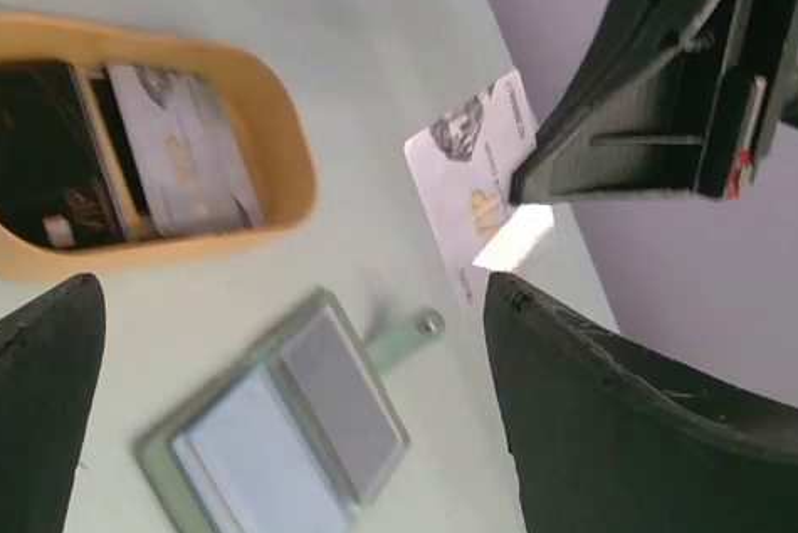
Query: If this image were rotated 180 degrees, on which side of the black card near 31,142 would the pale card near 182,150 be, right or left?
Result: left
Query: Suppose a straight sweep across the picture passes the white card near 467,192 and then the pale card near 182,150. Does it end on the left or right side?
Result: left
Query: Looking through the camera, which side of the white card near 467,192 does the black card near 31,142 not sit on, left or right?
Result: right
